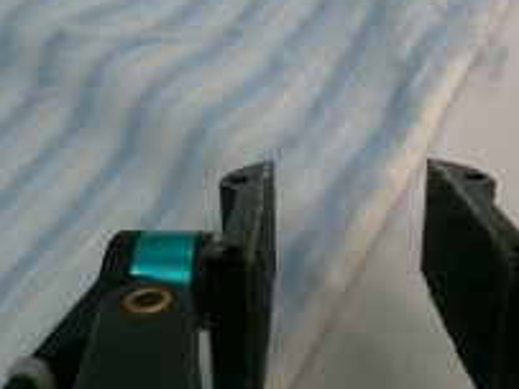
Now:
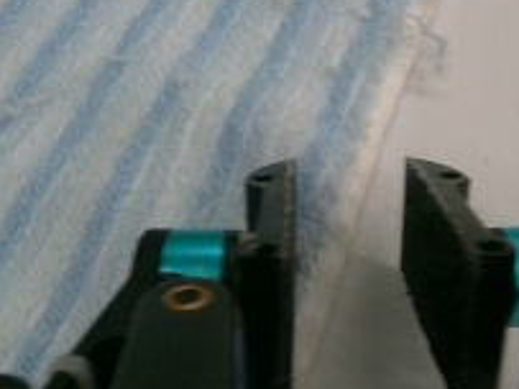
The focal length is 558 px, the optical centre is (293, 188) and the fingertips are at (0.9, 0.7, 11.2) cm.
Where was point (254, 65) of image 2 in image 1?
[342, 50]
